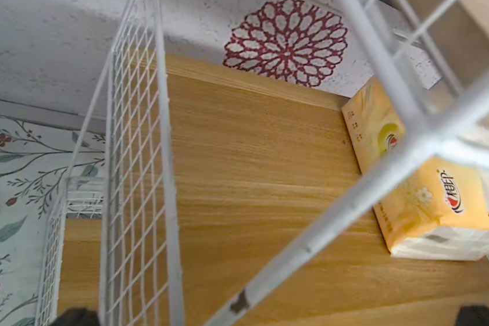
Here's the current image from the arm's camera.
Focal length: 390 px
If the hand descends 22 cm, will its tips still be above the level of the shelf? no
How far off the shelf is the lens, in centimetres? ~18.4 cm
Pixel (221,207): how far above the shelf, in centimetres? ~0.0 cm
